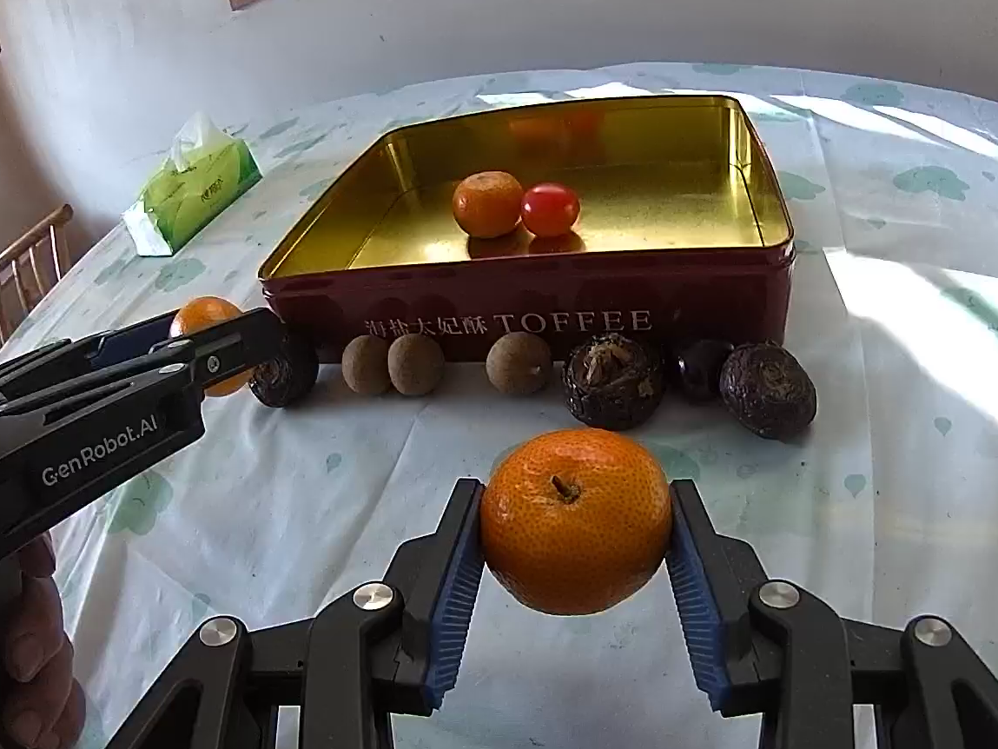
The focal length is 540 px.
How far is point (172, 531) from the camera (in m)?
0.18
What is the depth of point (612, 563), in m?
0.10
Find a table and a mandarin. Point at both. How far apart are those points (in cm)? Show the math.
Table: at (968, 375), depth ≈ 17.8 cm
Mandarin: at (575, 519), depth ≈ 9.6 cm
Gap across the image ≈ 16.4 cm
Depth gap = 17.8 - 9.6 = 8.2 cm
Distance = sqrt(gap across the image^2 + depth gap^2) = sqrt(16.4^2 + 8.2^2) = 18.3 cm
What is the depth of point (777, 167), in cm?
31.6
